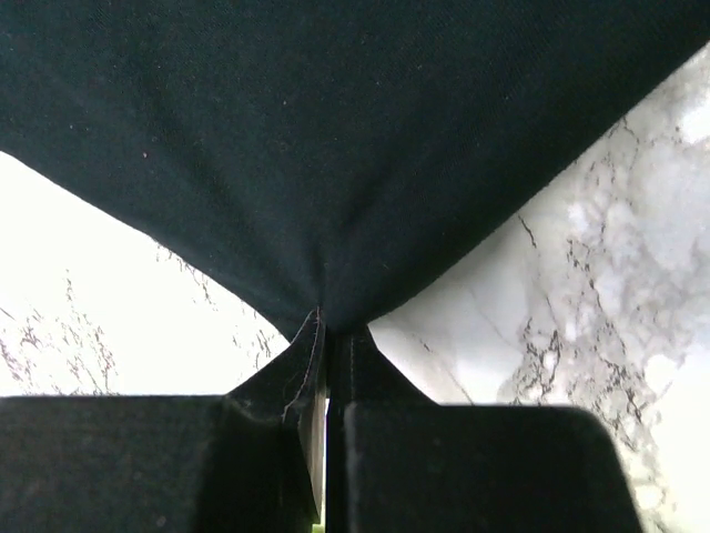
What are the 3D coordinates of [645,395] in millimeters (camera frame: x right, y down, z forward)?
(85, 37, 127)

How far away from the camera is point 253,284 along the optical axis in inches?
6.42

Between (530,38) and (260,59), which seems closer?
(530,38)

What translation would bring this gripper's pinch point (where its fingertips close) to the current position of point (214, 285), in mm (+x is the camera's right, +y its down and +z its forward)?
(-51, -13, 26)

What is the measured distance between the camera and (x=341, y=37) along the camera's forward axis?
11.0 cm

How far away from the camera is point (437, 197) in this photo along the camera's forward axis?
11.9 cm

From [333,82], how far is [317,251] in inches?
2.08

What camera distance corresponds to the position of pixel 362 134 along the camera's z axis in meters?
0.121

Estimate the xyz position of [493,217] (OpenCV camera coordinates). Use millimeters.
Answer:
(36, -15, 117)

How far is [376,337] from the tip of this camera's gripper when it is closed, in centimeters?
1.5

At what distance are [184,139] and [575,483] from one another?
0.147 m

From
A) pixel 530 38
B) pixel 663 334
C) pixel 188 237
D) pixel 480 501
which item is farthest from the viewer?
pixel 188 237

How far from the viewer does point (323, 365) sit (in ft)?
0.317

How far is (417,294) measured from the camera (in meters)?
0.140

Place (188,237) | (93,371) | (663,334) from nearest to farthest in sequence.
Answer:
(663,334), (188,237), (93,371)

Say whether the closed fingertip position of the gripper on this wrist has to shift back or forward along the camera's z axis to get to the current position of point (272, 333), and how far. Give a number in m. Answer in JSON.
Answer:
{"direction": "forward", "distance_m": 0.027}

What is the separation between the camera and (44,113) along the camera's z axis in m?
0.158

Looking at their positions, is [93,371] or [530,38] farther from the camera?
[93,371]

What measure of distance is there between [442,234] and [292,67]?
0.203ft

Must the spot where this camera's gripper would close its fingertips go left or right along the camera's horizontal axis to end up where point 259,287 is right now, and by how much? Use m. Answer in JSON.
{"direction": "left", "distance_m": 0.031}

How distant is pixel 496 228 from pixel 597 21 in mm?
51

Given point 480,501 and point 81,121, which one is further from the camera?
point 81,121

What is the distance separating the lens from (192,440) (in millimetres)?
32

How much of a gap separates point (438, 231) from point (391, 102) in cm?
3.7

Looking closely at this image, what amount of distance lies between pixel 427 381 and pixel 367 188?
2.90 inches

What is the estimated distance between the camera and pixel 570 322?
0.124m

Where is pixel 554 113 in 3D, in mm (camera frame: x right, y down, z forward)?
(45, -36, 99)
